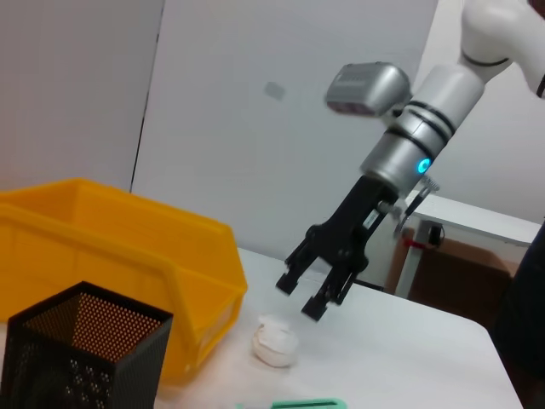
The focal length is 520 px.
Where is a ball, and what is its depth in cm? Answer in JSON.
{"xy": [273, 341], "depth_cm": 53.0}
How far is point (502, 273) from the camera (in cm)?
236.5
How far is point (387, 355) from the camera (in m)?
0.614
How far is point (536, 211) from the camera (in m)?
2.688
